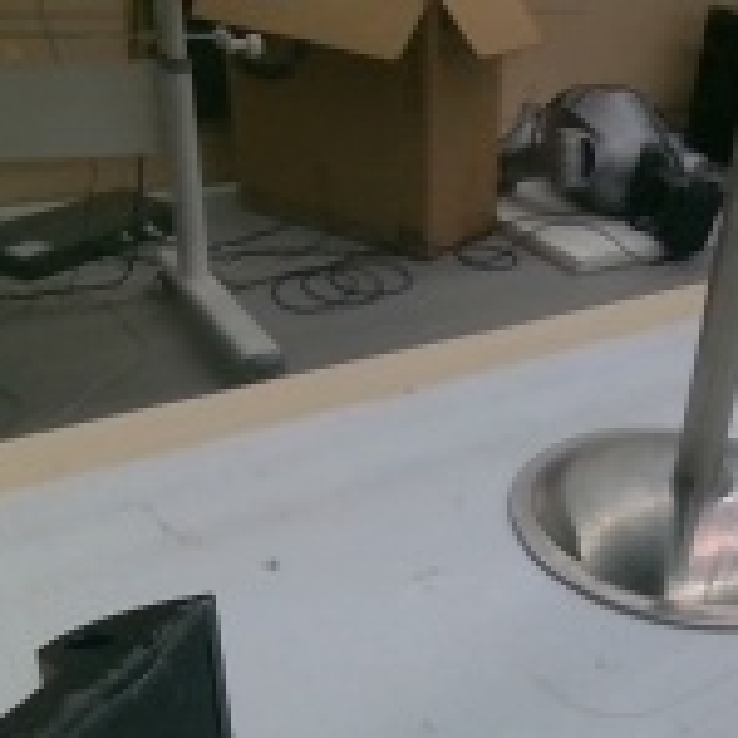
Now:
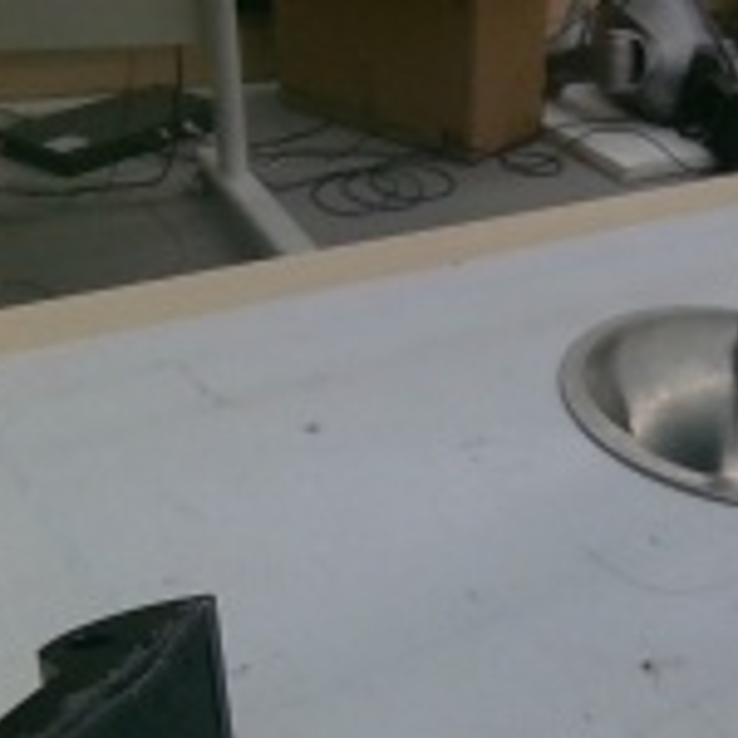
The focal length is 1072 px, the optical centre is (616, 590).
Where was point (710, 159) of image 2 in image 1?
[660, 250]
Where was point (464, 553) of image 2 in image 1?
[419, 685]
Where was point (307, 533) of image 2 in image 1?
[268, 671]
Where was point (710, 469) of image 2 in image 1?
[654, 592]
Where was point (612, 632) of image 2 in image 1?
out of view
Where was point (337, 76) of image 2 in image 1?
[295, 178]
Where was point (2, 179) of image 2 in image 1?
out of view
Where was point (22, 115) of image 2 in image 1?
out of view
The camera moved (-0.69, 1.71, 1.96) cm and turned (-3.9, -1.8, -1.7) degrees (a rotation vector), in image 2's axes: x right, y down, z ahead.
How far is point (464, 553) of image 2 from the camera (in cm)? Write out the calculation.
Same point in image 1: (419, 685)
Lens distortion: small
Without the rotation = (419, 685) rotated by (3.9, 1.8, 1.7) degrees = (453, 606)
Parallax in y = 606 - 553 = 53 px
Pixels from centre = 606 - 590 = 16 px
Depth = (focal length * move down - pixels from centre * move ahead) / parallax = (1072 * 1.71 - 16 * 1.96) / 53 = (1833.12 - 31.36) / 53 = 1801.76 / 53 = 34.0 cm
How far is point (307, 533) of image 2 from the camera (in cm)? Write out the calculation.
Same point in image 1: (268, 671)
Lens distortion: small
Without the rotation = (268, 671) rotated by (3.9, 1.8, 1.7) degrees = (305, 588)
Parallax in y = 588 - 533 = 55 px
Pixels from centre = 588 - 590 = -2 px
Depth = (focal length * move down - pixels from centre * move ahead) / parallax = (1072 * 1.71 - (-2) * 1.96) / 55 = (1833.12 - (-3.92)) / 55 = 1837.04 / 55 = 33.4 cm
